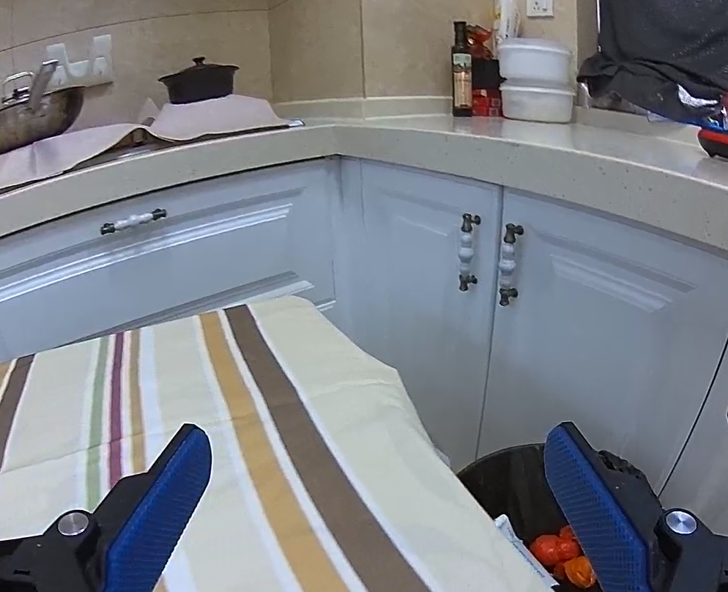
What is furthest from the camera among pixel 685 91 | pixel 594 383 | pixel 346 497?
pixel 685 91

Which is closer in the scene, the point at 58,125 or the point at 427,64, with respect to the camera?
the point at 58,125

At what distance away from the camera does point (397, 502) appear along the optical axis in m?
0.27

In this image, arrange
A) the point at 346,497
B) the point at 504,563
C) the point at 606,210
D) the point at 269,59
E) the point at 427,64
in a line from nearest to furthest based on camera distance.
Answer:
the point at 504,563
the point at 346,497
the point at 606,210
the point at 427,64
the point at 269,59

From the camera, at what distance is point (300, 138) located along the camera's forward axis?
31.01 inches

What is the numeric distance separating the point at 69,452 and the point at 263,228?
0.59 meters

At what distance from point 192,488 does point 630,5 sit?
48.93 inches

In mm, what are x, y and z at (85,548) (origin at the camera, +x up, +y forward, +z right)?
(-46, 63, -53)

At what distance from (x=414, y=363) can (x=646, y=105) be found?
746mm

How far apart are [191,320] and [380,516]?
349mm

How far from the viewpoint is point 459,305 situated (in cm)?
71.4

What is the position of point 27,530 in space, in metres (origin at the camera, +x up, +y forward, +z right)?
(-0.164, 0.223, -0.244)

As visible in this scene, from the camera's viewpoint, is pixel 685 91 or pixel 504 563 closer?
pixel 504 563

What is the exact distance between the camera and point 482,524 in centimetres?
24.3

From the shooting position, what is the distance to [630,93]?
2.557ft

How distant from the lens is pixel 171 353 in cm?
44.4

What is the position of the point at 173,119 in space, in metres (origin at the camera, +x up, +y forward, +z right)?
(0.351, 0.794, -0.380)

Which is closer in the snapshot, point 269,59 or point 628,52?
point 628,52

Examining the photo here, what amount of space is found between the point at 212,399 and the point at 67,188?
469 millimetres

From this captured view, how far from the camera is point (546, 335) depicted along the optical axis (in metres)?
0.58

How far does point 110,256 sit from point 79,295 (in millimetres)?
86

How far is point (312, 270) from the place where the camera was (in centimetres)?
93.0

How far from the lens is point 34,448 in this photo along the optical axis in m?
0.30
